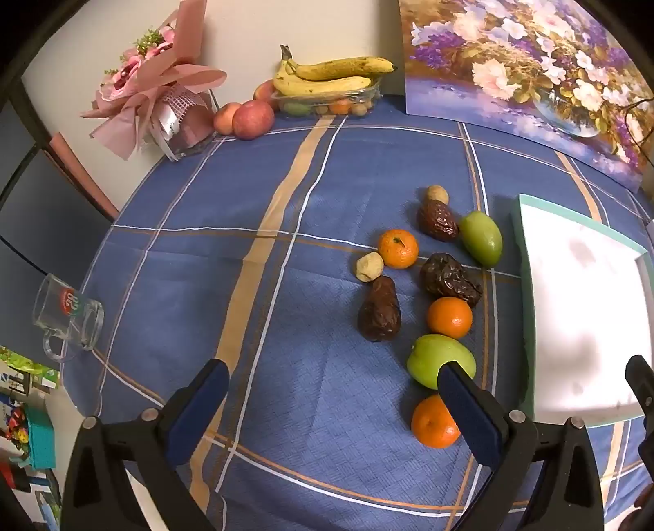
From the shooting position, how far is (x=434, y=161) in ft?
0.88

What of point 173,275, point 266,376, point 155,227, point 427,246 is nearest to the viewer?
point 266,376

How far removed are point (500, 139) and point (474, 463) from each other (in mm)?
431

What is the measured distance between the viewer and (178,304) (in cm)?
24.1

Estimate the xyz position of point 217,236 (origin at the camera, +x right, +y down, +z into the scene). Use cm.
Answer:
(-13.4, -6.1, 27.2)

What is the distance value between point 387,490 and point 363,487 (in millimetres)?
18

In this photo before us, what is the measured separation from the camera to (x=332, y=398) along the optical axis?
17.9 cm

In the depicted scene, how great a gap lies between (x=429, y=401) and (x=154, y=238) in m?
0.39

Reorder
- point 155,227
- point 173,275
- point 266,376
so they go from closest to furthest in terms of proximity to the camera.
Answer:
point 266,376, point 173,275, point 155,227

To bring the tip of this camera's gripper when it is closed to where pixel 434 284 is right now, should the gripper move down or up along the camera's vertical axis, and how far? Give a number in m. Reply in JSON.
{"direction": "up", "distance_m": 0.037}

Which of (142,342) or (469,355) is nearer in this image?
(469,355)

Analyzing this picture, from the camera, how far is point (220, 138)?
0.40 m

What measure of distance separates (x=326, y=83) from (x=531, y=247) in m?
0.38

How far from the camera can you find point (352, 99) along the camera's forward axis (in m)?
0.32

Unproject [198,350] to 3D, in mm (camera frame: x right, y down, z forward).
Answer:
(-129, 62, 214)

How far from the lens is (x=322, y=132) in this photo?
0.33 m

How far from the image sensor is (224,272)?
24.7 centimetres

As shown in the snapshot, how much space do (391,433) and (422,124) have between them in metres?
0.41

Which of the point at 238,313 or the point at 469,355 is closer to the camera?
the point at 469,355

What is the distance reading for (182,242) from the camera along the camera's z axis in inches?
11.10

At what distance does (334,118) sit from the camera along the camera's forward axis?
0.35 metres

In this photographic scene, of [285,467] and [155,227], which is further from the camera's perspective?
[155,227]

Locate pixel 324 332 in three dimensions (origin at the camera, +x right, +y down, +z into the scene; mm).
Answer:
(-5, 37, 203)

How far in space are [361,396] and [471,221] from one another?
0.572ft

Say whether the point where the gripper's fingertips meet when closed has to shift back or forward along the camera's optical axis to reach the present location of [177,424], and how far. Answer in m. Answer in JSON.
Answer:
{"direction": "back", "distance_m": 0.072}

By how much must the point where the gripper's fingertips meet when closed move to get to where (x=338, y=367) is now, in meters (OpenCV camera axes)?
(0.006, 0.028, 0.058)

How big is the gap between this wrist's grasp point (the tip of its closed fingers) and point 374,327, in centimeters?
5.2
